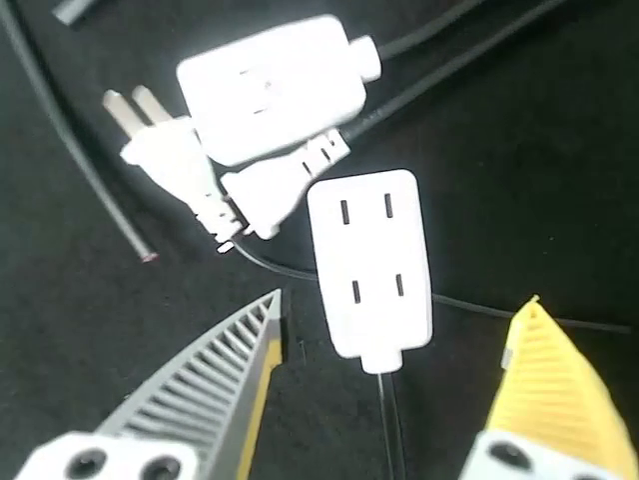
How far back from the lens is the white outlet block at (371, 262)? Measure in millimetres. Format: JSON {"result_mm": 123}
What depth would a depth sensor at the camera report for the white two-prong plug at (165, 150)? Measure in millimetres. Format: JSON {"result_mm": 140}
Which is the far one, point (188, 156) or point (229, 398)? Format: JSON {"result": "point (188, 156)"}
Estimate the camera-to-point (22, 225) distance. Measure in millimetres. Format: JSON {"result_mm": 164}
